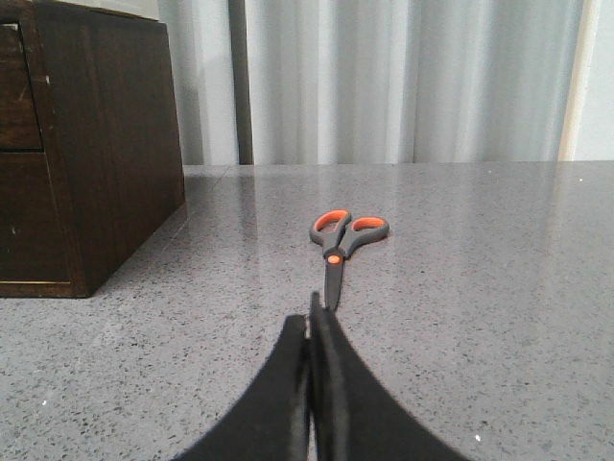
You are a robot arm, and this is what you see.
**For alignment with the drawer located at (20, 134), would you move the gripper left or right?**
left

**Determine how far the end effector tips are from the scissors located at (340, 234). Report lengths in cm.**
34.7 centimetres

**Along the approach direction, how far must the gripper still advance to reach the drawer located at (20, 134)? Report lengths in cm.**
22.1 centimetres

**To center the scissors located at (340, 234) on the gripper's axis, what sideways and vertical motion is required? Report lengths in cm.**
3.0 centimetres right and 10.5 centimetres down

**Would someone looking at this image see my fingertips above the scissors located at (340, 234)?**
no

